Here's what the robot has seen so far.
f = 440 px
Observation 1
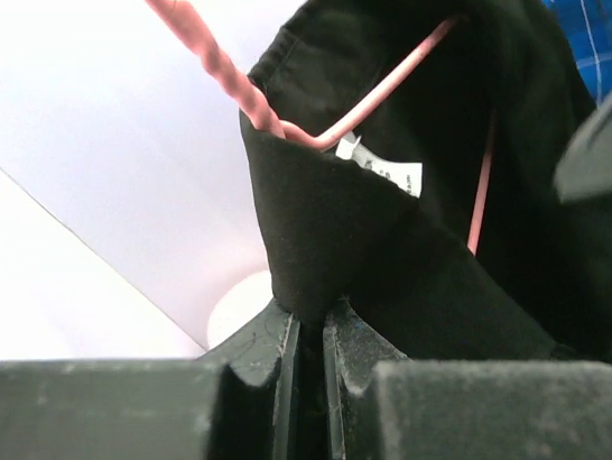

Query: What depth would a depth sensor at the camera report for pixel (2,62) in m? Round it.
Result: Around 0.62 m
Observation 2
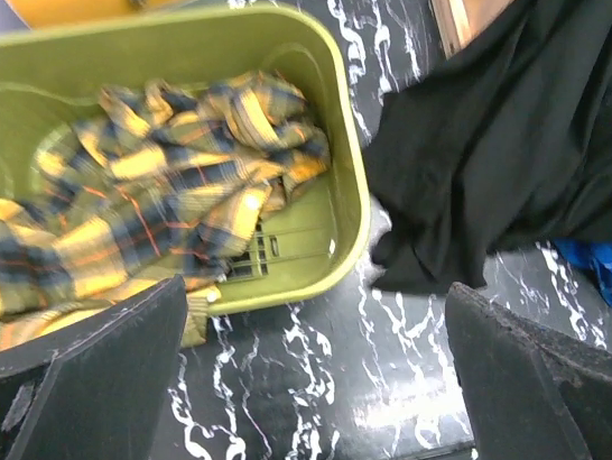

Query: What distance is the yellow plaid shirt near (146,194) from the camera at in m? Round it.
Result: Around 0.48 m
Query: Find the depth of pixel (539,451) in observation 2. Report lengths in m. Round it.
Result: Around 0.08 m
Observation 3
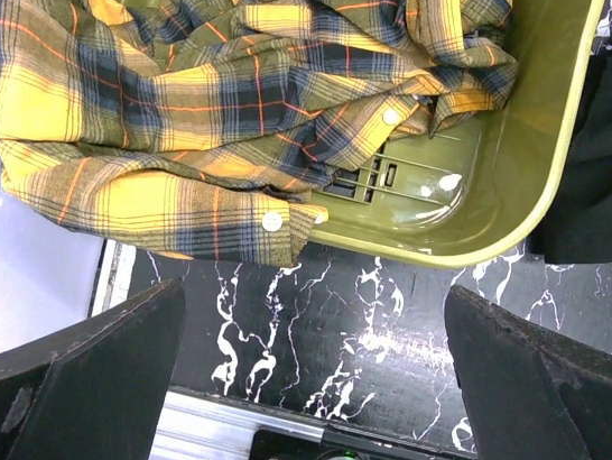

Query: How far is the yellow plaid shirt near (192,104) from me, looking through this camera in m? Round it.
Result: Around 0.40 m
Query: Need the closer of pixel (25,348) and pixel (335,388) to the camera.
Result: Pixel (25,348)
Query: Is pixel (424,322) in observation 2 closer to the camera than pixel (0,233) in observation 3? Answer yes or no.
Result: No
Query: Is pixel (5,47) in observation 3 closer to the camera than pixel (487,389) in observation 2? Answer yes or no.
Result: No
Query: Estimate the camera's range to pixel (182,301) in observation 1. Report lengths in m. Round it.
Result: Around 0.82 m
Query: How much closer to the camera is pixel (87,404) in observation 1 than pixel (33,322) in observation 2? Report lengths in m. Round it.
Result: 0.31 m
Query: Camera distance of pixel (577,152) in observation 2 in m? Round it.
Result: Around 0.44 m
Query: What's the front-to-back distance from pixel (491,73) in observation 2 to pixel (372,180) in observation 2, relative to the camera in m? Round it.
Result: Around 0.08 m
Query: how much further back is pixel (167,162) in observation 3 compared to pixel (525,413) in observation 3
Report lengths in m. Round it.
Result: Around 0.21 m
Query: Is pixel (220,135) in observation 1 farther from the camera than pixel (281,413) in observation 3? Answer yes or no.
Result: Yes
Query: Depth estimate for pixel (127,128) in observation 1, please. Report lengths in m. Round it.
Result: Around 0.68 m
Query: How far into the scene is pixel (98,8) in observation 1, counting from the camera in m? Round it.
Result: Around 0.62 m
